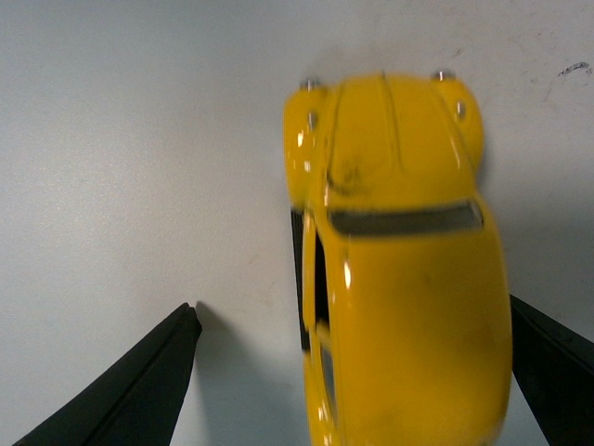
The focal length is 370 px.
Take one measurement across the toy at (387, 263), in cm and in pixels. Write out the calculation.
Actual size: about 4.2 cm
Opposite edges: (301, 271), (502, 253)
Apparent size = sqrt((502 - 301)^2 + (271 - 253)^2) = 202 px
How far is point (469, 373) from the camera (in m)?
0.070
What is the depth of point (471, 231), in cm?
7.1
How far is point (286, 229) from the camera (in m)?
0.103
